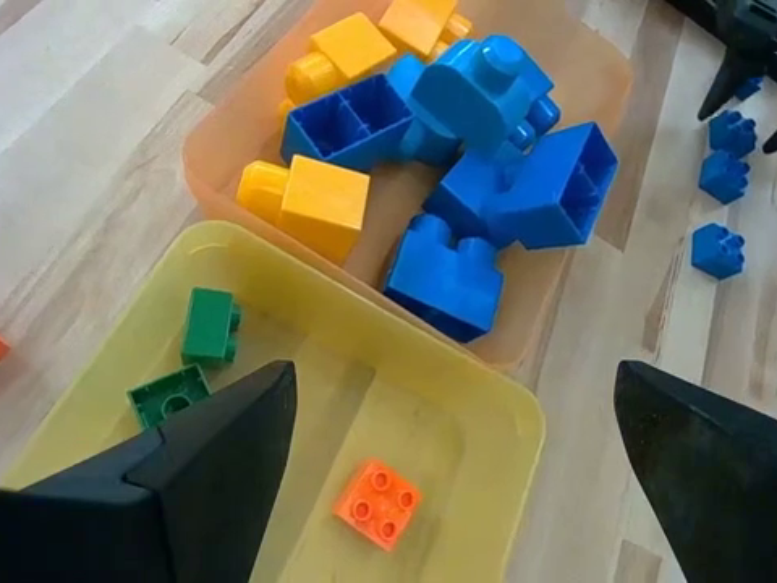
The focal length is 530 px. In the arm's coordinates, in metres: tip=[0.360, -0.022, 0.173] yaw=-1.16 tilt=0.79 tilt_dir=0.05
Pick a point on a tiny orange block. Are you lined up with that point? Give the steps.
Tiny orange block: pixel (379, 501)
Where the gripper would land if lowered vertically: (313, 455)
Error right in the image ≈ 0.031 m
Error up in the image ≈ -0.022 m
Image right, in the arm's axes = (cos(yaw), sin(yaw)) = (cos(-1.16), sin(-1.16)) = (0.399, -0.917)
Image up, in the arm's axes = (-sin(yaw), cos(yaw)) = (0.917, 0.399)
Move = error right × image right + error up × image up = 0.031 × (0.399, -0.917) + (-0.022) × (0.917, 0.399) = (-0.008, -0.037) m
New position = tip + move = (0.360, -0.022) + (-0.008, -0.037) = (0.352, -0.059) m
Length of the move = √((-0.008)² + (-0.037)²) = 0.038 m
Lined up (within 0.02 m)? 0.038 ≥ 0.02, so no
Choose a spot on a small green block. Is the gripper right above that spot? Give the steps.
Small green block: pixel (170, 394)
Where the gripper would land if lowered vertically: (313, 455)
Error right in the image ≈ -0.070 m
Error up in the image ≈ 0.022 m
Image right, in the arm's axes = (cos(yaw), sin(yaw)) = (cos(-1.16), sin(-1.16)) = (0.399, -0.917)
Image up, in the arm's axes = (-sin(yaw), cos(yaw)) = (0.917, 0.399)
Move = error right × image right + error up × image up = -0.070 × (0.399, -0.917) + 0.022 × (0.917, 0.399) = (-0.008, 0.073) m
New position = tip + move = (0.360, -0.022) + (-0.008, 0.073) = (0.352, 0.051) m
Length of the move = √((-0.008)² + 0.073²) = 0.073 m
Lined up (within 0.02 m)? 0.073 ≥ 0.02, so no
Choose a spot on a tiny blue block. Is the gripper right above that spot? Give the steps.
Tiny blue block: pixel (717, 250)
Where the gripper would land if lowered vertically: (313, 455)
Error right in the image ≈ 0.290 m
Error up in the image ≈ 0.154 m
Image right, in the arm's axes = (cos(yaw), sin(yaw)) = (cos(-1.16), sin(-1.16)) = (0.399, -0.917)
Image up, in the arm's axes = (-sin(yaw), cos(yaw)) = (0.917, 0.399)
Move = error right × image right + error up × image up = 0.290 × (0.399, -0.917) + 0.154 × (0.917, 0.399) = (0.257, -0.204) m
New position = tip + move = (0.360, -0.022) + (0.257, -0.204) = (0.617, -0.226) m
Length of the move = √(0.257² + (-0.204)²) = 0.328 m
Lined up (within 0.02 m)? 0.328 ≥ 0.02, so no
